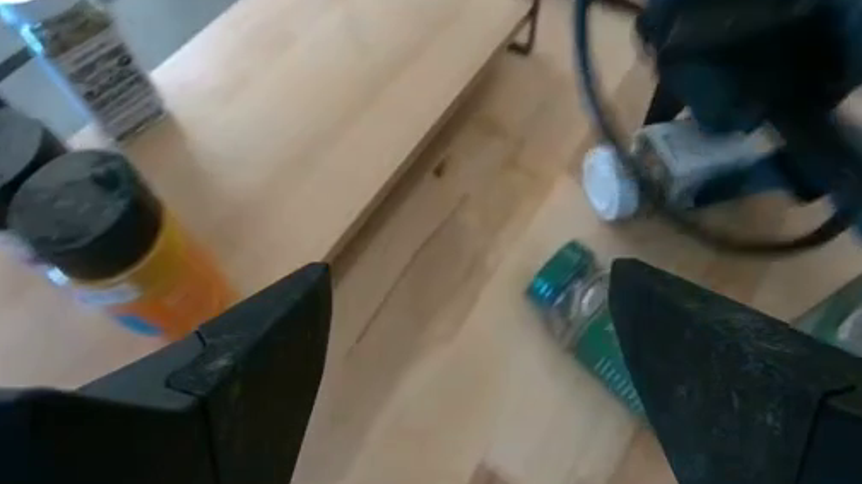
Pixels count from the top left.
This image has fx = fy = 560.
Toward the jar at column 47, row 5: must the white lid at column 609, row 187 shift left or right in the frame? left
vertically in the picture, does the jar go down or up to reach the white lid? down
